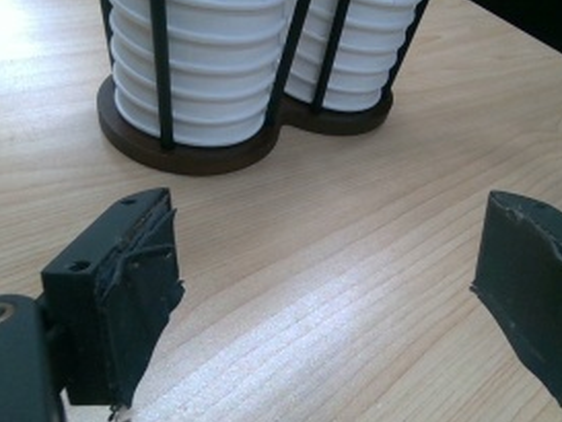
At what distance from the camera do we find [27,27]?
1.023ft

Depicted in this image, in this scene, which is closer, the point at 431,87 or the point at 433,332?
the point at 433,332

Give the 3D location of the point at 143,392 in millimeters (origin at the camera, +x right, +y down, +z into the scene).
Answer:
(-50, 66, 163)

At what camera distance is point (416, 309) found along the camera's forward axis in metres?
0.213

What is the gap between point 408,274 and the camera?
22.7 cm

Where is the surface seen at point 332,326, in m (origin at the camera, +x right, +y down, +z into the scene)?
(0.023, 0.052, 0.197)

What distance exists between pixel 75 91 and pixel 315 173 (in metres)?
0.153

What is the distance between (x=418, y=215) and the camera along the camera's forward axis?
0.261m

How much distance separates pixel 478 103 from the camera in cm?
37.7

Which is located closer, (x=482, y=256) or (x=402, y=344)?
(x=482, y=256)

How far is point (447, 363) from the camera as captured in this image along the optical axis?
0.196 metres

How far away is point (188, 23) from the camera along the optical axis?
0.648ft

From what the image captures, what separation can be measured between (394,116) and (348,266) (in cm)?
15.6

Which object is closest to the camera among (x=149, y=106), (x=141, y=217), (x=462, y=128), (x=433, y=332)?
(x=141, y=217)

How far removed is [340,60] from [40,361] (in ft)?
0.813

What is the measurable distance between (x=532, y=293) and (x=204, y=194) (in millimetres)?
177

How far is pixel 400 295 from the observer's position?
0.217 meters

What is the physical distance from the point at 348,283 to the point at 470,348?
6.4 centimetres

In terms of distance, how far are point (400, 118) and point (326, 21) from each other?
107 millimetres

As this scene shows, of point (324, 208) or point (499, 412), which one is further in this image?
point (324, 208)

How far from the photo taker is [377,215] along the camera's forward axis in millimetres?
254

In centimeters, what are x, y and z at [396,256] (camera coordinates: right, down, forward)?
(6.1, 2.4, 23.4)

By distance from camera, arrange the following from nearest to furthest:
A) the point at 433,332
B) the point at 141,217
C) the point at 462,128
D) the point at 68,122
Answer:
the point at 141,217
the point at 433,332
the point at 68,122
the point at 462,128
